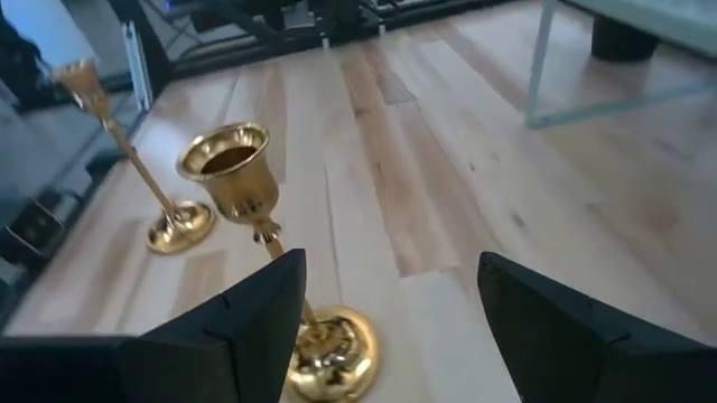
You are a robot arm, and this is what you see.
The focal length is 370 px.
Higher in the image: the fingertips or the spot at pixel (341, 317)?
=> the fingertips
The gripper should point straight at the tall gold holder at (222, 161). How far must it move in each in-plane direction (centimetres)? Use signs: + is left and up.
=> +5.9, +2.4
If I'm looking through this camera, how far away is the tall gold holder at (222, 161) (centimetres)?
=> 13.0
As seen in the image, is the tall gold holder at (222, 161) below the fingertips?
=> no
